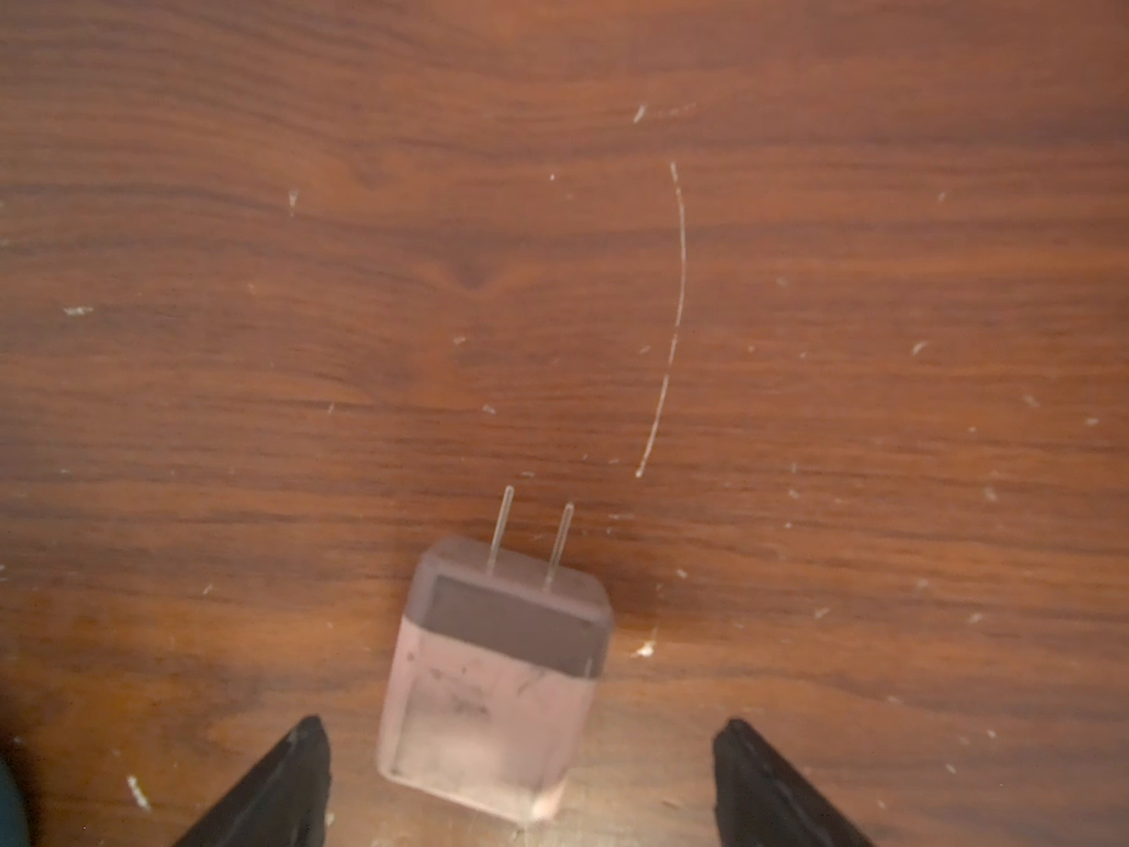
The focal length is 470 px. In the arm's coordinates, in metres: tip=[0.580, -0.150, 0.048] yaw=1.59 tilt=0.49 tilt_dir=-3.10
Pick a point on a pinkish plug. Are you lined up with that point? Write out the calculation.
Pinkish plug: at (493, 673)
Spot straight below the gripper: (515, 710)
Error right in the picture ≈ -0.004 m
Error up in the picture ≈ 0.008 m
Picture right, in the arm's axes = (cos(yaw), sin(yaw)) = (cos(1.59), sin(1.59)) = (-0.019, 1.000)
Picture up, in the arm's axes = (-sin(yaw), cos(yaw)) = (-1.000, -0.019)
Move = error right · picture right + error up · picture up = -0.004 · (-0.019, 1.000) + 0.008 · (-1.000, -0.019) = (-0.008, -0.004) m
Target = tip + move = (0.580, -0.150) + (-0.008, -0.004) = (0.572, -0.154) m
Distance to move = √((-0.008)² + (-0.004)²) = 0.009 m
Lined up (within 0.02 m)? 0.009 < 0.02, so yes
